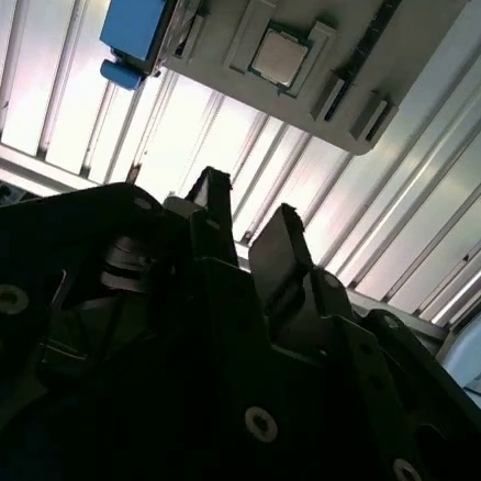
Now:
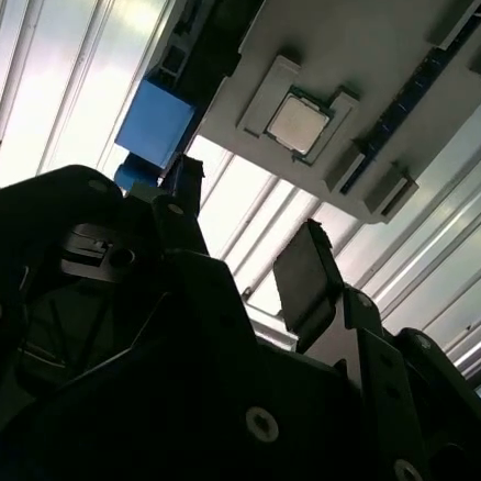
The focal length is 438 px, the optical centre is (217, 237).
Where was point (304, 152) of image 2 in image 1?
[288, 84]
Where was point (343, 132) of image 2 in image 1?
[322, 62]
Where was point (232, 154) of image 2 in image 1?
[222, 95]
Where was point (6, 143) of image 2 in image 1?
[12, 103]
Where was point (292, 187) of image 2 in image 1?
[281, 124]
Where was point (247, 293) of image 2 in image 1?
[247, 237]
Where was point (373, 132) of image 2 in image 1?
[352, 60]
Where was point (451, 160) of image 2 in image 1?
[431, 85]
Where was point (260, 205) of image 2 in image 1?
[253, 145]
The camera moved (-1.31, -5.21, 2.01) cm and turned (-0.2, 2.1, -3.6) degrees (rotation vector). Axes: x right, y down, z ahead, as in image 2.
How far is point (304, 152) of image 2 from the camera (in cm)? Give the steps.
In image 1: (288, 84)
Lens distortion: small
With the camera's turn undone = (288, 84) rotated by (0.2, -2.1, 3.6) degrees = (281, 87)
Shift in y = 87 - 152 = -65 px
Pixels from centre = 87 - 237 = -150 px
Depth = (focal length * move down - pixels from centre * move ahead) / shift = (438 * (-5.21) - (-150) * 2.01) / (-65) = (-2281.98 - (-301.5)) / (-65) = -1980.48 / (-65) = 30.5 cm
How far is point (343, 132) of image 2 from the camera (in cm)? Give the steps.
In image 1: (322, 62)
Lens distortion: small
With the camera's turn undone = (322, 62) rotated by (0.2, -2.1, 3.6) degrees = (316, 68)
Shift in y = 68 - 132 = -64 px
Pixels from centre = 68 - 237 = -169 px
Depth = (focal length * move down - pixels from centre * move ahead) / shift = (438 * (-5.21) - (-169) * 2.01) / (-64) = (-2281.98 - (-339.69)) / (-64) = -1942.29 / (-64) = 30.3 cm
